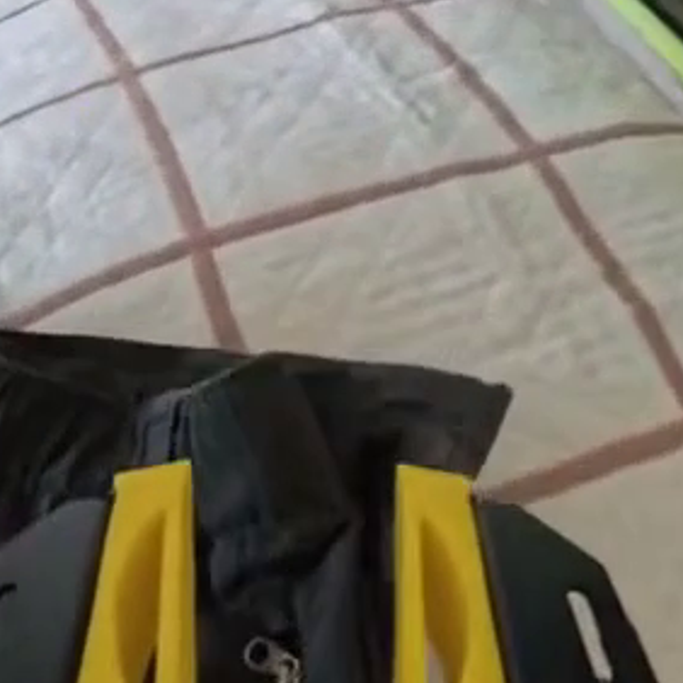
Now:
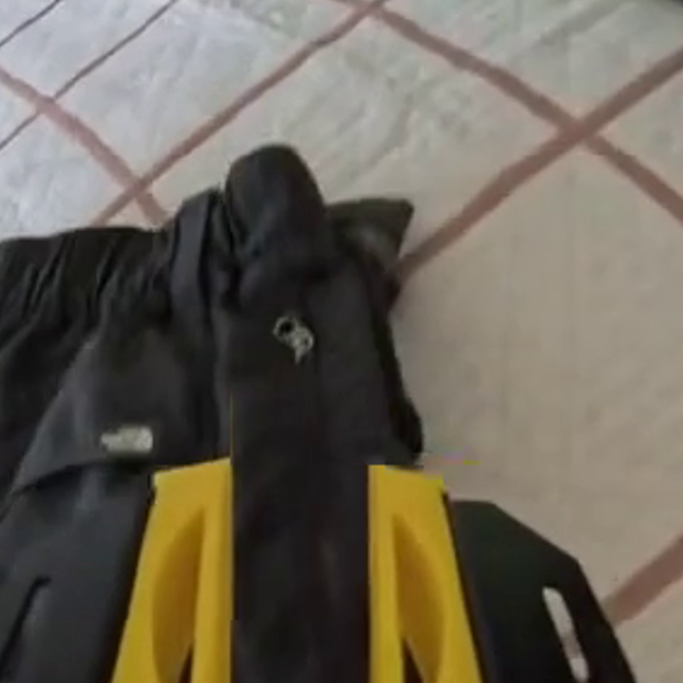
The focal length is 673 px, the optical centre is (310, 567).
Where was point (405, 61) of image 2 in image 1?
[553, 244]
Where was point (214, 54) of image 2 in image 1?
[342, 111]
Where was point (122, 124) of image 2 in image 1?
[207, 147]
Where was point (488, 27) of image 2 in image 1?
[651, 247]
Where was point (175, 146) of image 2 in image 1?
[263, 212]
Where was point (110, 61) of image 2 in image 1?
[219, 58]
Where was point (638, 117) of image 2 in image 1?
out of view
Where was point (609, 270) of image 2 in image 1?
[678, 609]
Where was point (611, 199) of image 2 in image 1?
out of view
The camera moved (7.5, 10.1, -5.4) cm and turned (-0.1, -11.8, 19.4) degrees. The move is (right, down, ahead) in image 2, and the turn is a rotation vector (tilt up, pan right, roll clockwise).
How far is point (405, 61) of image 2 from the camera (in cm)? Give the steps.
In image 1: (553, 244)
Lens distortion: too large to triangulate
Depth ~ 37.5 cm
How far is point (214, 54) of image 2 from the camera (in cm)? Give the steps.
In image 1: (342, 111)
Lens distortion: too large to triangulate
Depth ~ 44.1 cm
